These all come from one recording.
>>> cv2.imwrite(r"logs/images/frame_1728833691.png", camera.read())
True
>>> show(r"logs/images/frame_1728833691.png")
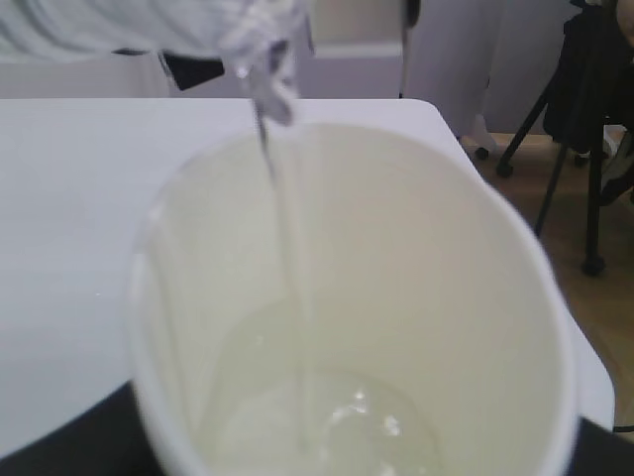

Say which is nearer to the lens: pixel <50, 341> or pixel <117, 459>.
pixel <117, 459>

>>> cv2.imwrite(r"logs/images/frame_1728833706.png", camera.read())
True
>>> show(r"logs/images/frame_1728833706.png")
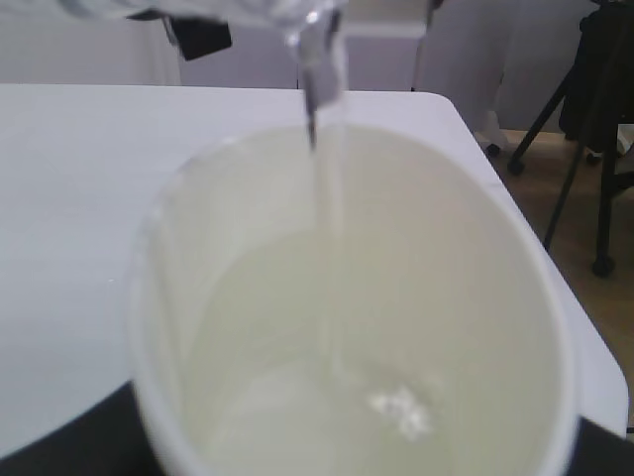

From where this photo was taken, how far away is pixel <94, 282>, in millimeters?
302 mm

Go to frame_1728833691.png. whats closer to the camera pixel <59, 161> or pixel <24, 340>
pixel <24, 340>

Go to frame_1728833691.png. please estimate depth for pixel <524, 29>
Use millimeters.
1984 mm

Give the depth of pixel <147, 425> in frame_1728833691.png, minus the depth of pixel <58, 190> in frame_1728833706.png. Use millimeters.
-310 mm

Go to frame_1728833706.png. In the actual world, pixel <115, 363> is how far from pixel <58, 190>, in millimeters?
188 mm

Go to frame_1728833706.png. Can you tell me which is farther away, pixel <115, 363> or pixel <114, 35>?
pixel <114, 35>

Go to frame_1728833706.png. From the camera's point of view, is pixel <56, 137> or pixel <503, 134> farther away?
pixel <503, 134>

